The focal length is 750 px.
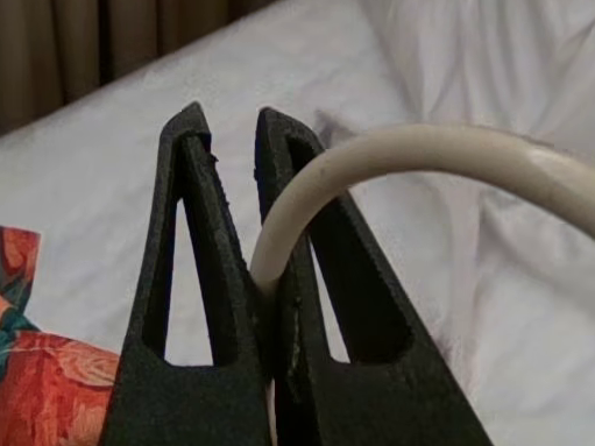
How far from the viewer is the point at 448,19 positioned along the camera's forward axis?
1.05 m

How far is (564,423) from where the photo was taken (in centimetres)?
80.5

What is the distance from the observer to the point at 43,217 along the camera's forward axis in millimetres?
894

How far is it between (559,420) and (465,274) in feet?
0.58

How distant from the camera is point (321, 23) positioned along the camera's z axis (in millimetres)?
1251

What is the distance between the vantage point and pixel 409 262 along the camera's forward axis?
0.92 meters

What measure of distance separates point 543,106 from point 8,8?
1.13 metres

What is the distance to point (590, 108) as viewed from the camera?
87.4 cm

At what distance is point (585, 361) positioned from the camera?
2.828ft

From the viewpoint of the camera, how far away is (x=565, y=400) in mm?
826

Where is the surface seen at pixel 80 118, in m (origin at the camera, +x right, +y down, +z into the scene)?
(-0.307, -0.148, 1.024)

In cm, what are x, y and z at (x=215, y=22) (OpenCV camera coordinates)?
(-22.1, -54.1, 198.0)

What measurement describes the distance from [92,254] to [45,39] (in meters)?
0.97

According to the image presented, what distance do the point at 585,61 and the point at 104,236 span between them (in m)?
0.58

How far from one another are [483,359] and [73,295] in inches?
17.68

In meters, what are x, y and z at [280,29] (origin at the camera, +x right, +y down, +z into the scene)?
(-0.031, -0.321, 1.230)

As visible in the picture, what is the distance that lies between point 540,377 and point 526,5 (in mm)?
425

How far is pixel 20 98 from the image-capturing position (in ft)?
5.42
